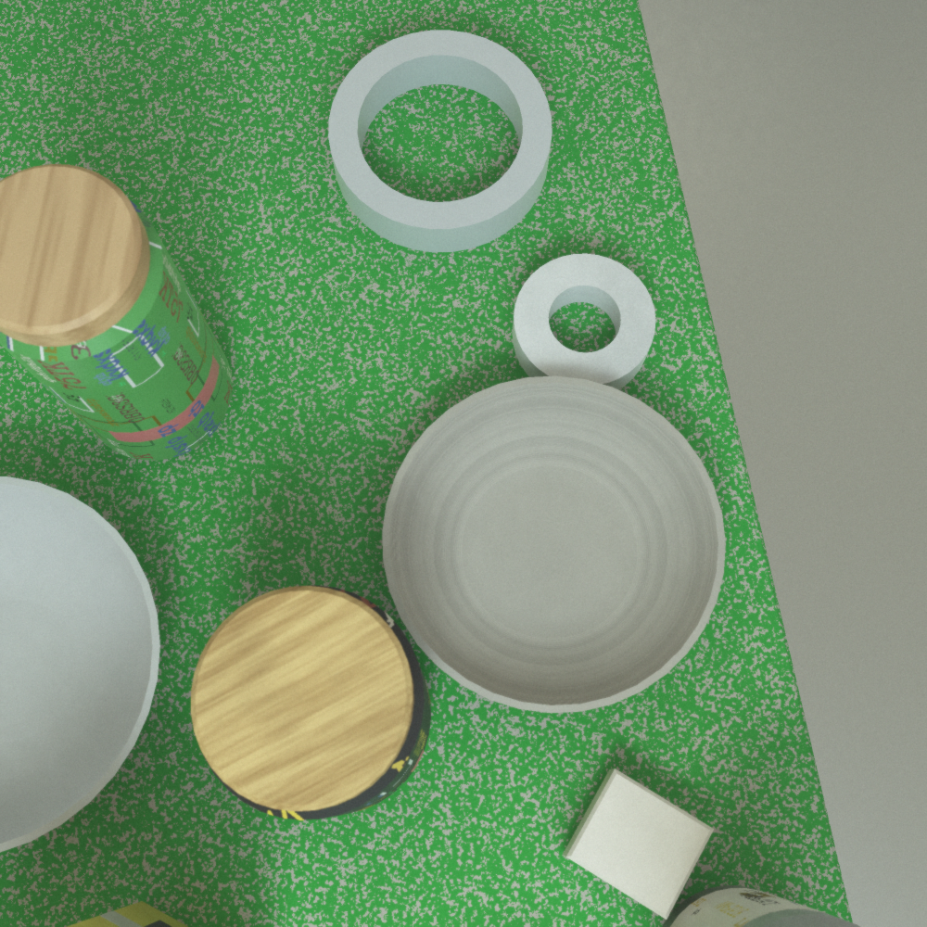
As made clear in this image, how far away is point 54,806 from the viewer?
463 millimetres

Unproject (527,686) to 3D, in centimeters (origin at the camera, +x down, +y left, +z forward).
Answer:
(9.1, -2.6, 48.4)

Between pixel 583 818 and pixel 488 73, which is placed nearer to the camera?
pixel 583 818

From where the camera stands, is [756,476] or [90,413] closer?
[90,413]

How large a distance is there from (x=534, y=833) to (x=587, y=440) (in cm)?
16.7

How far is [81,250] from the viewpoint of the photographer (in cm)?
39.2

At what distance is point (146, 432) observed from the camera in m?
0.48

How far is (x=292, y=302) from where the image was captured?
54.9 centimetres

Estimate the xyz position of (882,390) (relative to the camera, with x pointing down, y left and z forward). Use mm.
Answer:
(-75, -434, 1233)

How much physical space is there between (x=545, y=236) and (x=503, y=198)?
0.03 metres

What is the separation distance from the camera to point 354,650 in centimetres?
39.8

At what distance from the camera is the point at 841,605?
1.17 m

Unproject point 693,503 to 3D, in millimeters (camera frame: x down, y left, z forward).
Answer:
(17, -97, 501)

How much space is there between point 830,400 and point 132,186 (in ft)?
2.81

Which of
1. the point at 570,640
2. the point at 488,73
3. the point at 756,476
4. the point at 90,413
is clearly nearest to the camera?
the point at 90,413

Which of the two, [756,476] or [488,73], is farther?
[756,476]

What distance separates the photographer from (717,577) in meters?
0.48

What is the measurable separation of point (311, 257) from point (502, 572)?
174mm

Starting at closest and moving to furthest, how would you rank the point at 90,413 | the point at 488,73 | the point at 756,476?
the point at 90,413
the point at 488,73
the point at 756,476

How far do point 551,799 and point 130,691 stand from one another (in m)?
0.18

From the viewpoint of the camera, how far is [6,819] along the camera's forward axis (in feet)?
1.52

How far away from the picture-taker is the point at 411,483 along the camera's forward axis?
50.1cm

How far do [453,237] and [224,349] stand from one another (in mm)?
116
